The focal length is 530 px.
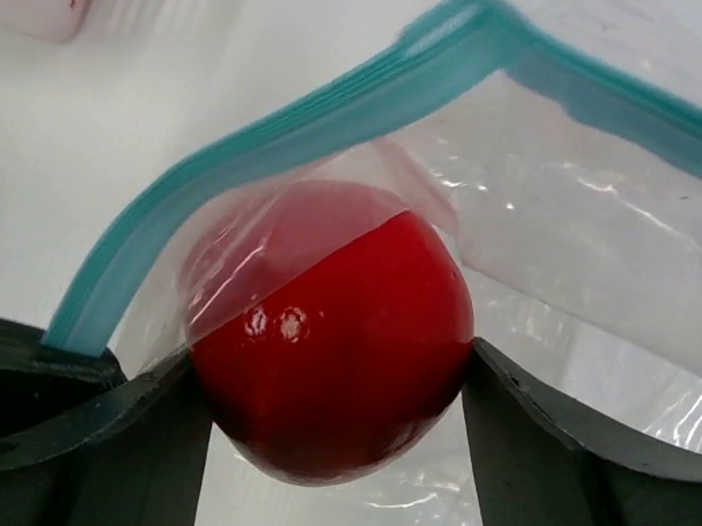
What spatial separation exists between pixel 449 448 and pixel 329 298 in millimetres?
199

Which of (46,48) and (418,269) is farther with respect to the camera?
(46,48)

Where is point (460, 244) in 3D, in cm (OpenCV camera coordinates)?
(6.1, -1.0, 29.5)

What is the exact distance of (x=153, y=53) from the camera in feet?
1.076

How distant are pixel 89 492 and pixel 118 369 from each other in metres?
0.044

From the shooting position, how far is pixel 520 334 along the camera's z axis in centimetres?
28.8

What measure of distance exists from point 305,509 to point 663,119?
0.296m

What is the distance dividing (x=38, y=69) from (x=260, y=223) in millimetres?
295

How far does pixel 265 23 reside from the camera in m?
0.327

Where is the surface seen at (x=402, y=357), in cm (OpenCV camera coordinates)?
(1.1, 2.1, 11.8)

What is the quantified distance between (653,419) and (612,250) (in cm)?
9.3

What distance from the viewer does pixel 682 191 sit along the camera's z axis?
0.294 metres

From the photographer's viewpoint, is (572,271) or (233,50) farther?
(233,50)

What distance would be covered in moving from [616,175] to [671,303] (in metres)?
0.077

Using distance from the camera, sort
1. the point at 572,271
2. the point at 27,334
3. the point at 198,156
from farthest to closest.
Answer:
the point at 198,156, the point at 572,271, the point at 27,334

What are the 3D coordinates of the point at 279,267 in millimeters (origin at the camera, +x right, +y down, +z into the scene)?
(-15, 1, 114)

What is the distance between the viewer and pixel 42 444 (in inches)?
2.91

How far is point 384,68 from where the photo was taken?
318 mm

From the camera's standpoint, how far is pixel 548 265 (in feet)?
0.956

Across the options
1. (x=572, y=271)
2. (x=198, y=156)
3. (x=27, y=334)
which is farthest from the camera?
(x=198, y=156)

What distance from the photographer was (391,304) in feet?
0.382

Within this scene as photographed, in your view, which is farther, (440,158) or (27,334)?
(440,158)

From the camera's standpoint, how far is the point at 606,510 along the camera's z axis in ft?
0.222
